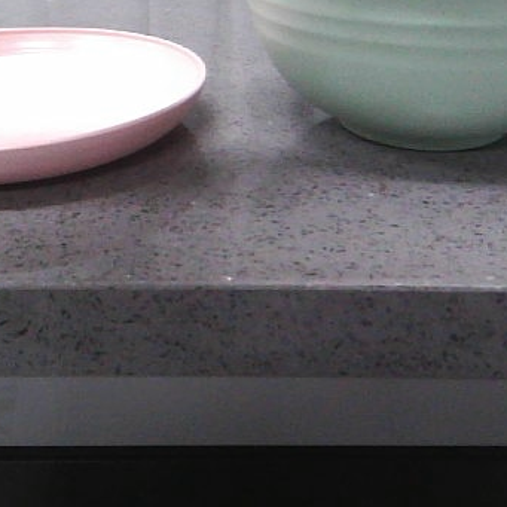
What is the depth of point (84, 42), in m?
0.46
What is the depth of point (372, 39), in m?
0.29
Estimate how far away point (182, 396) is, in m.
0.29
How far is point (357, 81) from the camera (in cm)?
30.6
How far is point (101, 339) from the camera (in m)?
0.26
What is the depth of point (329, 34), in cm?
30.0
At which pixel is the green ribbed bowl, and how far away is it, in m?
(415, 30), 0.281 m
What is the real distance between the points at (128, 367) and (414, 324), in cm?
10.2
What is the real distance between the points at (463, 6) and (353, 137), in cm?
10.7
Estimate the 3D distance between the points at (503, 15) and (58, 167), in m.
0.18
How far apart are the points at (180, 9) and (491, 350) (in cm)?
66.2
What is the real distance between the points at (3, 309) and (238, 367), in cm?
8.5
